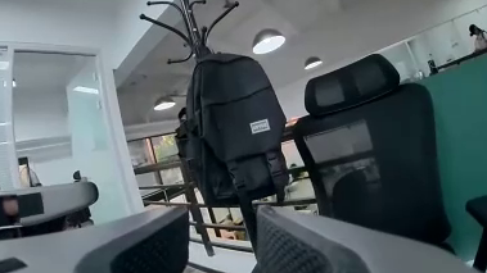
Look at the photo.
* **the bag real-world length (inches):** 16.1
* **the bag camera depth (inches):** 19.4
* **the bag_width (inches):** 11.2
